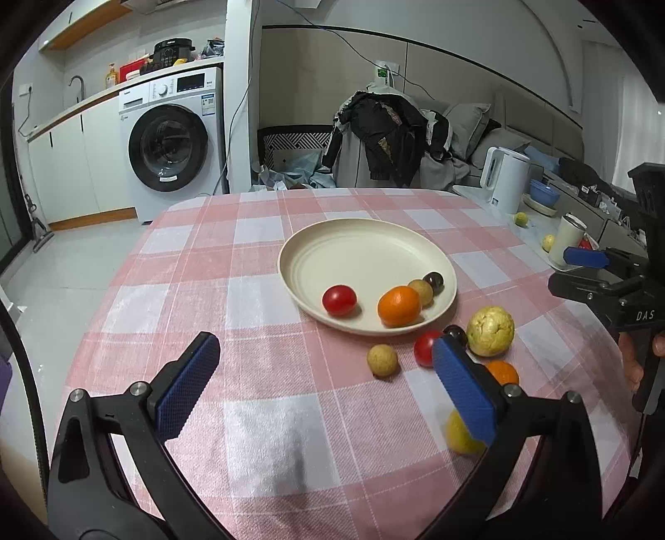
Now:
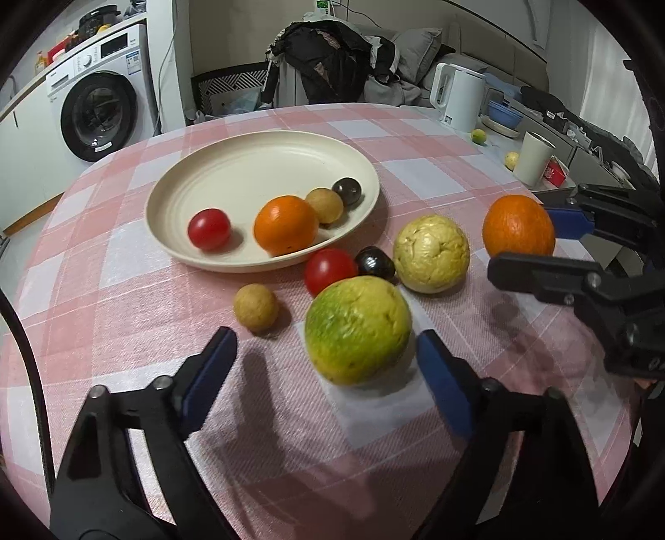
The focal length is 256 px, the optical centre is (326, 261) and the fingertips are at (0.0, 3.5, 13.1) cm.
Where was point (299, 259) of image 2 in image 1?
[408, 331]
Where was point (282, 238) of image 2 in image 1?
[401, 317]
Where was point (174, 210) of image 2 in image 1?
[296, 274]
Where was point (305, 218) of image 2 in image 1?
[417, 304]
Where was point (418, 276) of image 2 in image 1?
[483, 345]
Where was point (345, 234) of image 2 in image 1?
[438, 317]
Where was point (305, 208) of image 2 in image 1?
[417, 297]
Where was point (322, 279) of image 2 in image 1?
[427, 349]
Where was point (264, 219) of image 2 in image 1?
[389, 302]
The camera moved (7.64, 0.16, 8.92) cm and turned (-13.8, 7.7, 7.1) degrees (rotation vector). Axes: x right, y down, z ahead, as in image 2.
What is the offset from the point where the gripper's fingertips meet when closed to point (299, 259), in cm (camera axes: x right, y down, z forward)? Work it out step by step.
In image 1: (408, 331)
Lens distortion: too large to triangulate
Depth: about 18.2 cm
Right of the camera = (x - centre x) * depth / focal length = (299 - 326) * 18.2 / 256 = -1.9 cm
Down from the camera = (y - centre y) * depth / focal length = (259 - 261) * 18.2 / 256 = -0.1 cm
From the fingertips = (right, down, depth) - fingertips = (-1.9, -0.1, 18.2) - (0.0, 3.5, 13.1) = (-1.9, -3.6, 5.1) cm
Would the fingertips close on that exact spot? no
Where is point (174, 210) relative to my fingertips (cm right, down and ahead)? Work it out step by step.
In image 1: (296, 274)
Lens distortion: too large to triangulate
Depth: about 23.5 cm
Right of the camera: about -16.2 cm
Down from the camera: about -5.4 cm
From the fingertips = (right, down, depth) - fingertips = (-16.2, -5.4, 23.5) - (0.0, 3.5, 13.1) = (-16.2, -8.9, 10.4) cm
Would the fingertips close on that exact spot? no
